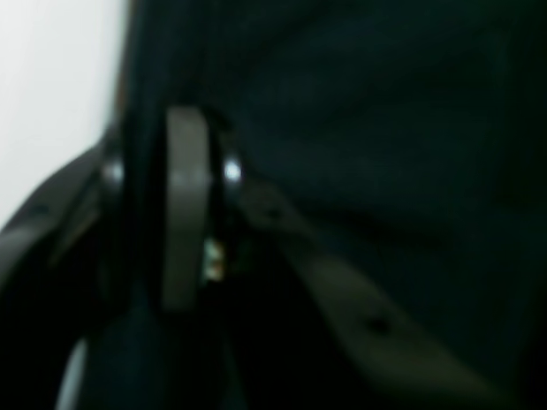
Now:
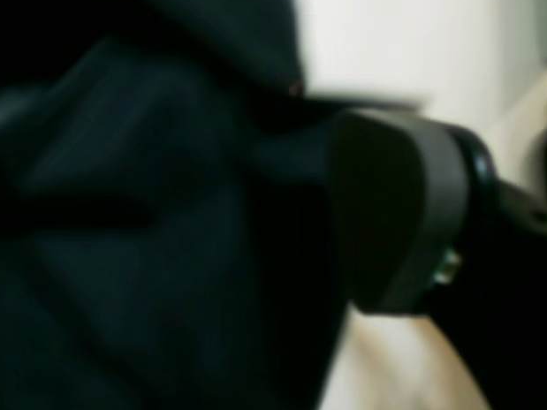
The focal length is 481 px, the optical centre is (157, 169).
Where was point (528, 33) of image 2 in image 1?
out of view
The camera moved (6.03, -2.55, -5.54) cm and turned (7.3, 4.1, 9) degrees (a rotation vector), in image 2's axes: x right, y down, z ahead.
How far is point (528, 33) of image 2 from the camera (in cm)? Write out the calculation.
Match in image 1: out of view, so can't triangulate
Depth by eye ≈ 45.4 cm
